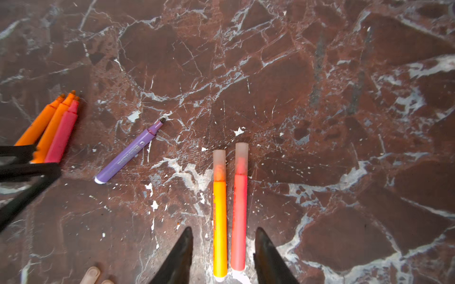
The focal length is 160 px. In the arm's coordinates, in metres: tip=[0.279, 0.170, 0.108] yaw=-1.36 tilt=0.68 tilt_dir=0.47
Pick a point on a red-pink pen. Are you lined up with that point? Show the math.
Red-pink pen: pixel (239, 216)
Spot straight below the gripper: (236, 206)
Error right in the image ≈ 0.004 m
Error up in the image ≈ -0.010 m
Image right, in the arm's axes = (cos(yaw), sin(yaw)) = (cos(-1.36), sin(-1.36)) = (0.209, -0.978)
Image up, in the arm's axes = (-sin(yaw), cos(yaw)) = (0.978, 0.209)
Move = error right × image right + error up × image up = 0.004 × (0.209, -0.978) + (-0.010) × (0.978, 0.209) = (-0.009, -0.006) m
New position = tip + move = (0.279, 0.170) + (-0.009, -0.006) = (0.270, 0.164) m
Distance to move = √((-0.009)² + (-0.006)²) = 0.011 m
Lined up (within 0.02 m)? 0.011 < 0.02, so yes
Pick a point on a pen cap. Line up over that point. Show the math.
Pen cap: pixel (219, 162)
Spot straight below the gripper: (236, 206)
Error right in the image ≈ -0.019 m
Error up in the image ≈ 0.046 m
Image right, in the arm's axes = (cos(yaw), sin(yaw)) = (cos(-1.36), sin(-1.36)) = (0.209, -0.978)
Image up, in the arm's axes = (-sin(yaw), cos(yaw)) = (0.978, 0.209)
Move = error right × image right + error up × image up = -0.019 × (0.209, -0.978) + 0.046 × (0.978, 0.209) = (0.041, 0.028) m
New position = tip + move = (0.279, 0.170) + (0.041, 0.028) = (0.320, 0.198) m
Distance to move = √(0.041² + 0.028²) = 0.050 m
Lined up before the move (within 0.02 m)? 0.050 ≥ 0.02, so no
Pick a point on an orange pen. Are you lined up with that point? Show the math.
Orange pen: pixel (220, 221)
Spot straight below the gripper: (236, 206)
Error right in the image ≈ -0.019 m
Error up in the image ≈ -0.016 m
Image right, in the arm's axes = (cos(yaw), sin(yaw)) = (cos(-1.36), sin(-1.36)) = (0.209, -0.978)
Image up, in the arm's axes = (-sin(yaw), cos(yaw)) = (0.978, 0.209)
Move = error right × image right + error up × image up = -0.019 × (0.209, -0.978) + (-0.016) × (0.978, 0.209) = (-0.020, 0.015) m
New position = tip + move = (0.279, 0.170) + (-0.020, 0.015) = (0.259, 0.185) m
Distance to move = √((-0.020)² + 0.015²) = 0.025 m
Lined up (within 0.02 m)? 0.025 ≥ 0.02, so no
